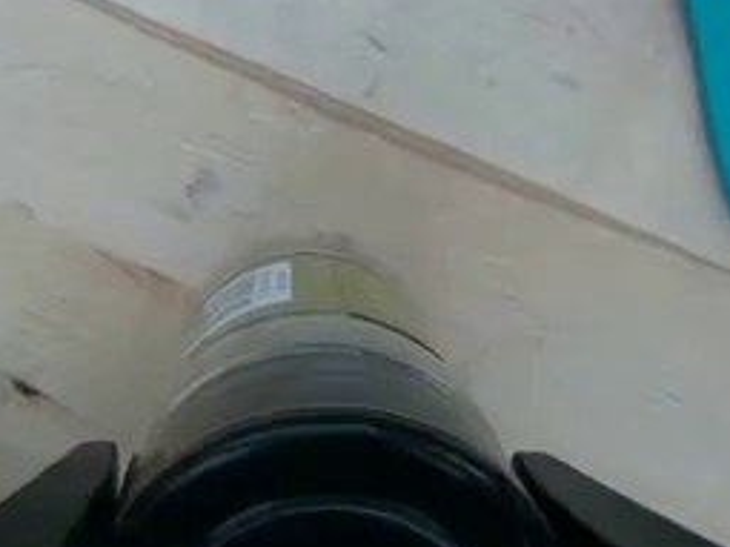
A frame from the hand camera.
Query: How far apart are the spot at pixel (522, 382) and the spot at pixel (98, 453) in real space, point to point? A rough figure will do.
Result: Approximately 11 centimeters.
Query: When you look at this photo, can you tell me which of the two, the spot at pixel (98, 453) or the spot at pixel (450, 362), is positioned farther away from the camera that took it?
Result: The spot at pixel (450, 362).
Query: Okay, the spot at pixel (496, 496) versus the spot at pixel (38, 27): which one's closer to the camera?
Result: Should be the spot at pixel (496, 496).
